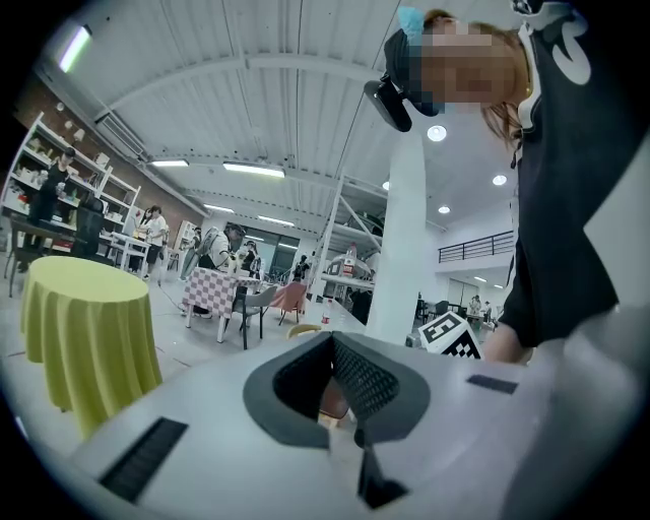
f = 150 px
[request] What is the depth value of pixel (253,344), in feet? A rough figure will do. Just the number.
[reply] 5
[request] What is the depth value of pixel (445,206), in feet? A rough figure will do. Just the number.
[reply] 18
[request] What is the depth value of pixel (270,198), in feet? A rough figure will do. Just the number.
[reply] 13
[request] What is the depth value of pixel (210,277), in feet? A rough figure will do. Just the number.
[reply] 5
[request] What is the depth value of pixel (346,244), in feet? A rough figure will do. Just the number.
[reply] 6
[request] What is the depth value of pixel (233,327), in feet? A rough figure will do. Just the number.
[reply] 6
